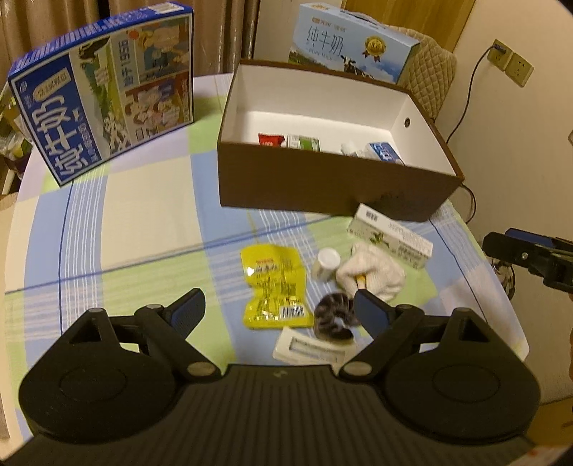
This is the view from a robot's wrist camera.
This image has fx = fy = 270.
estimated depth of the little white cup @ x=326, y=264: 295 millimeters.
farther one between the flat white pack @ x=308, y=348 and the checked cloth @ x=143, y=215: The checked cloth.
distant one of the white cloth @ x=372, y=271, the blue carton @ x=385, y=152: The blue carton.
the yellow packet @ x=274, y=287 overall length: 101 millimeters.
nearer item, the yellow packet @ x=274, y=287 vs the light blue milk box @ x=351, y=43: The yellow packet.
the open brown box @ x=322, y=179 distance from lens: 323 millimeters.
